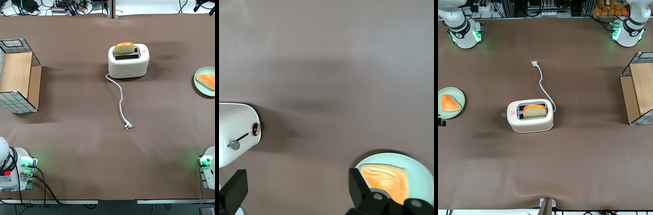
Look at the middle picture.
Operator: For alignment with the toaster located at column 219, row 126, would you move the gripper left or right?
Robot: left
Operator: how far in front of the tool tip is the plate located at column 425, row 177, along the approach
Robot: 250 millimetres
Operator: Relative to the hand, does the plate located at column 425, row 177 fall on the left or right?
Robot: right
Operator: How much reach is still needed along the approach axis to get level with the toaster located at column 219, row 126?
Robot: 237 millimetres
